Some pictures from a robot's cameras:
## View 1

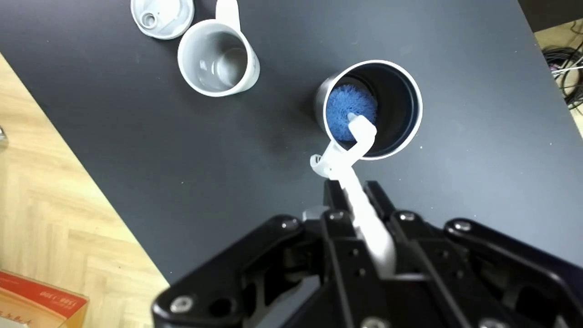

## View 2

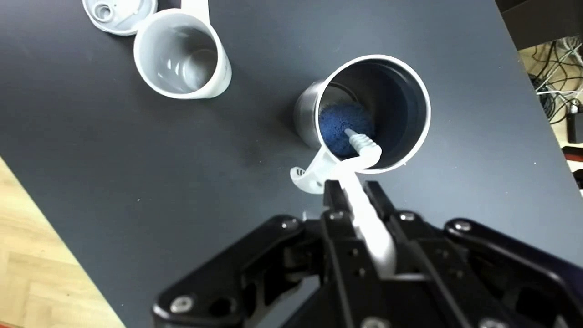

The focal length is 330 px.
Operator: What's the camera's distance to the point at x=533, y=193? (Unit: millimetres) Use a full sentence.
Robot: The camera sees the point at x=533, y=193 at a depth of 497 mm.
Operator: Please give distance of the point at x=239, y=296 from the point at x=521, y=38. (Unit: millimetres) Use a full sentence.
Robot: The point at x=239, y=296 and the point at x=521, y=38 are 724 mm apart.
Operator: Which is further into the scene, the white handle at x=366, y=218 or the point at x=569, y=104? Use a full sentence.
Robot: From the camera's viewpoint, the farther of the white handle at x=366, y=218 and the point at x=569, y=104 is the point at x=569, y=104.
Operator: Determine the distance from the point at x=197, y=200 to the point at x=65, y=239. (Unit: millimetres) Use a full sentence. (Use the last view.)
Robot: The direct distance between the point at x=197, y=200 and the point at x=65, y=239 works out to 198 mm.
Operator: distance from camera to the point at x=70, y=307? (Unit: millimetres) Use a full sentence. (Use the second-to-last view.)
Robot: Measured from the camera, the point at x=70, y=307 is 1386 mm away.
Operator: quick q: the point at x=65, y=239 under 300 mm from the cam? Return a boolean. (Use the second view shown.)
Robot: False
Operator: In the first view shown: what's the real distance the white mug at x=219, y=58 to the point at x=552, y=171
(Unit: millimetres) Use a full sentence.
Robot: Between the white mug at x=219, y=58 and the point at x=552, y=171, the distance is 537 mm.
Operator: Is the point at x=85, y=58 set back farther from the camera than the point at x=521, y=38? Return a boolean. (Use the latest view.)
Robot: False
